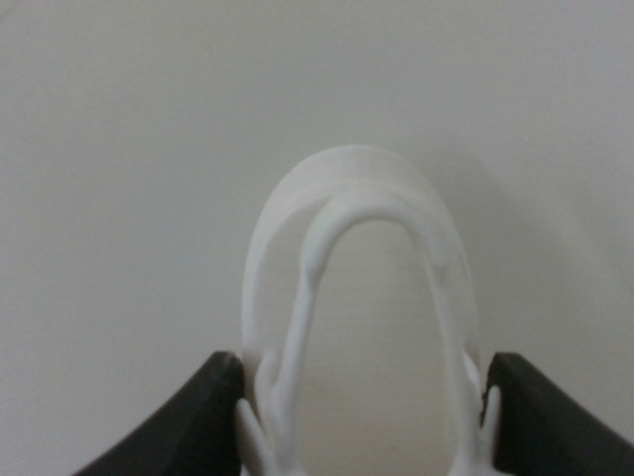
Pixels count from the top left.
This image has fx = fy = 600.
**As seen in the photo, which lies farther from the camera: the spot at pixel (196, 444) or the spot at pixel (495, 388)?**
spot at pixel (495, 388)

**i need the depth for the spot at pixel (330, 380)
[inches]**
5.3

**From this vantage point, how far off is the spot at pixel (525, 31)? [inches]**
5.5

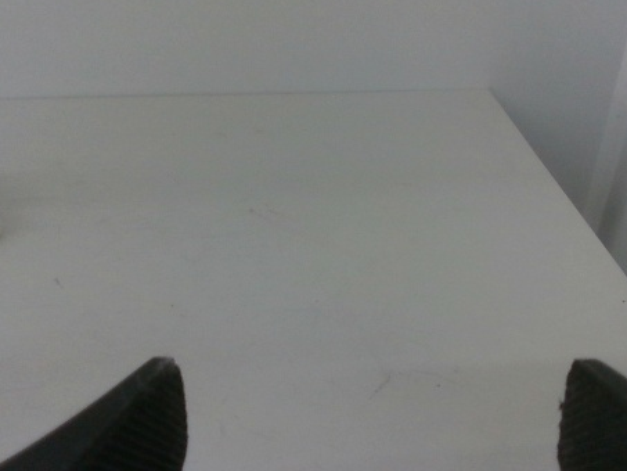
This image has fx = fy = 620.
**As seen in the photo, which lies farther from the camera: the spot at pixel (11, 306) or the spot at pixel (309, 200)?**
spot at pixel (309, 200)

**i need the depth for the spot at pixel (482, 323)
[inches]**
13.1

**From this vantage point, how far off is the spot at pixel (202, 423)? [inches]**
11.1

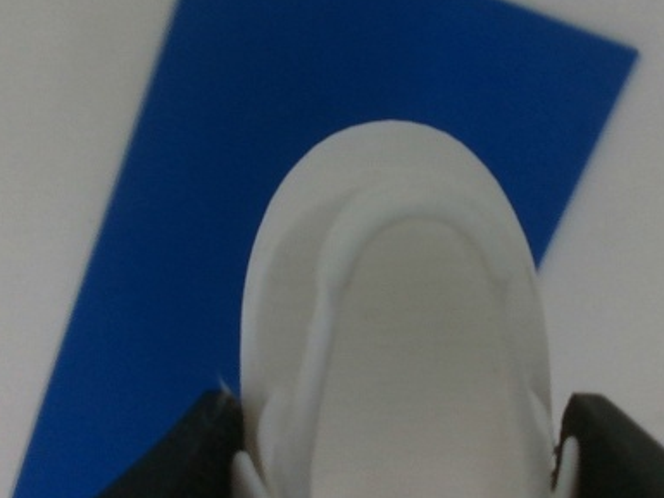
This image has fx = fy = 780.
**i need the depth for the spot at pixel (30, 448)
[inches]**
7.9

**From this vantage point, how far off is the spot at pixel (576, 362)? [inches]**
6.8

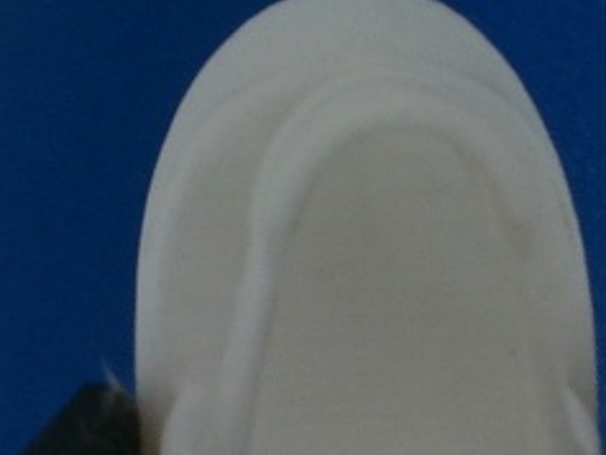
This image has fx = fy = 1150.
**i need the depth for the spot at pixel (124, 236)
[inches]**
5.8

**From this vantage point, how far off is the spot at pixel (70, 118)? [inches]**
5.6

